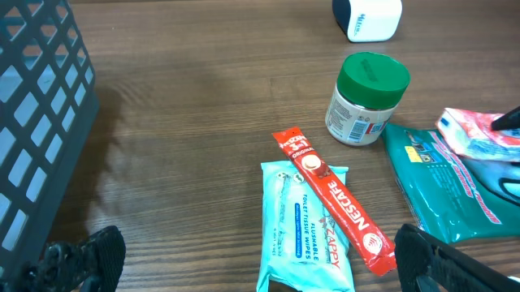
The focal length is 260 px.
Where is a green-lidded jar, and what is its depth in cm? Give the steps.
Location: (372, 82)
Opposite edges: (340, 140), (385, 55)
Apparent size = √((385 - 340)² + (140 - 55)²) = 96 px
True size ≈ 10.0 cm
Distance from the camera = focal length · true size / apparent size = 260 · 10.0 / 96 = 27.1 cm
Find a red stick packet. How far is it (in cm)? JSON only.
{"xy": [370, 242], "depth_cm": 20.0}
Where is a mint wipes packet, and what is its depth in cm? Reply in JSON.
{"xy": [304, 263], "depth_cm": 18.9}
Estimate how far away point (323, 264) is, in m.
0.189
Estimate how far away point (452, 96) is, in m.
0.370
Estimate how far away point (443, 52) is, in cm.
44.5
